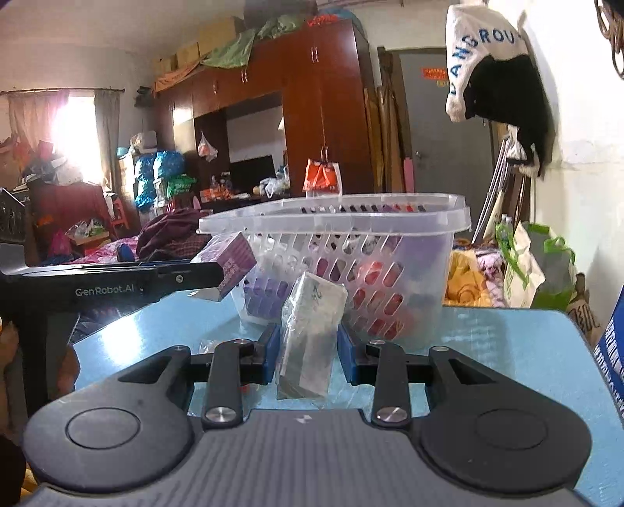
> Give the depth of the blue table @ column 507, row 351 relative to the camera. I need it in cm. Just the number.
22
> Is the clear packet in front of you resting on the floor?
No, it is held up between the gripper's jaws.
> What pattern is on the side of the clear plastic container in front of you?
Its side has rows of slanted oval holes.
> Relative to the basket @ column 390, row 226, how far back does point column 188, row 77 sit, in cm? Just the number.
259
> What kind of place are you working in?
A cluttered room in a home
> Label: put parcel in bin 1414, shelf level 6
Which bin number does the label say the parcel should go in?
The label says it should go in bin 1414.
> What's the distance between the blue table @ column 507, row 351 and the basket @ column 390, row 226, in cm? Just the number.
17
> Point column 121, row 215 or point column 366, row 160: which one is nearer the camera?
point column 366, row 160
